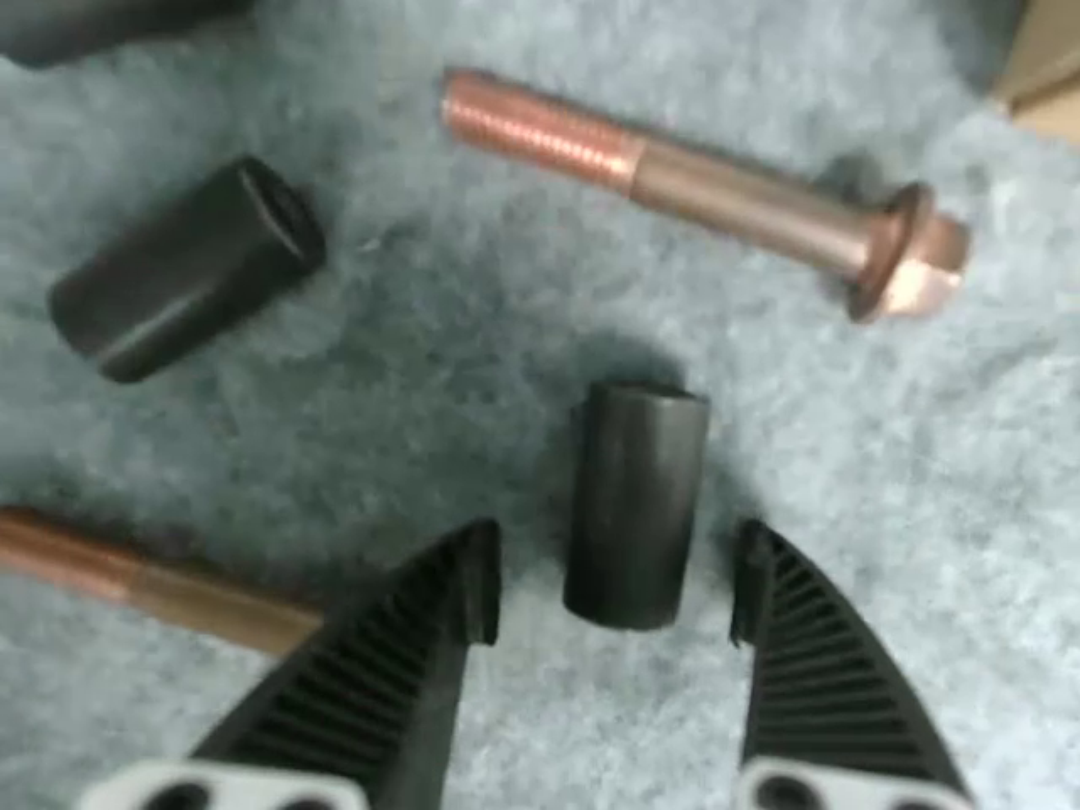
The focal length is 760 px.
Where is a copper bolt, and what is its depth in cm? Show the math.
Pixel: (701, 184)
Opposite edges: (473, 146), (961, 271)
Apparent size = sqrt((961 - 473)^2 + (271 - 146)^2) = 504 px
True size: about 6.8 cm
Depth = focal length * true size / apparent size = 760 * 6.8 / 504 = 10.3 cm
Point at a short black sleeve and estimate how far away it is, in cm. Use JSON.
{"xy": [637, 481], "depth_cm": 10.4}
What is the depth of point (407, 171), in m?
0.110
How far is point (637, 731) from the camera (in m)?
0.121
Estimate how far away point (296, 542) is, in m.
0.118
